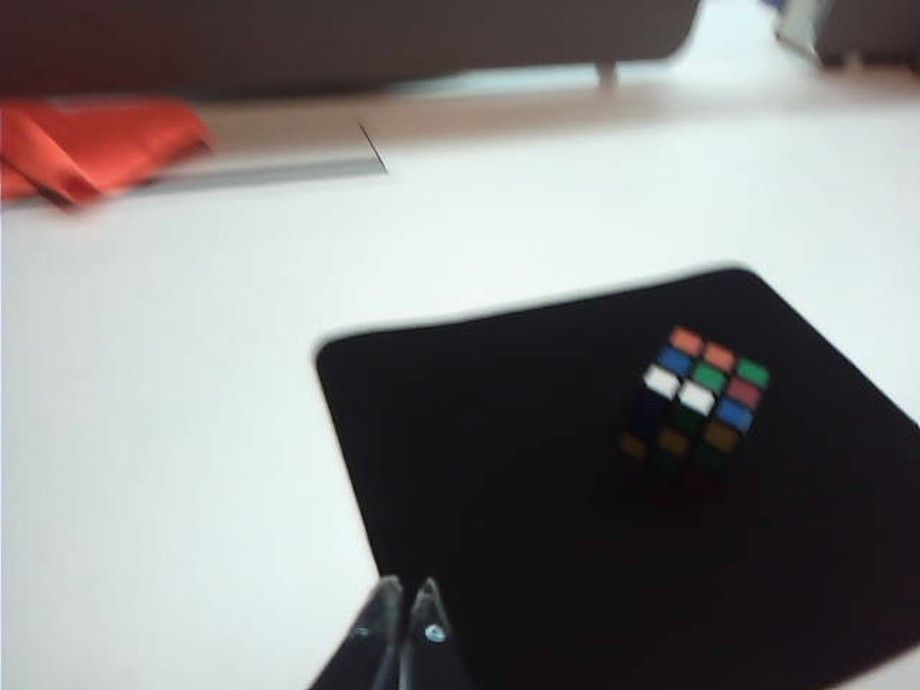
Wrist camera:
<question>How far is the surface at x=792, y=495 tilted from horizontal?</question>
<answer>1°</answer>
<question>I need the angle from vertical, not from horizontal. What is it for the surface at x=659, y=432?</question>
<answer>3°</answer>
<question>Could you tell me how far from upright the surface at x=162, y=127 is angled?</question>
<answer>84°</answer>
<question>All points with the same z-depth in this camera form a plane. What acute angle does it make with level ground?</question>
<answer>46°</answer>
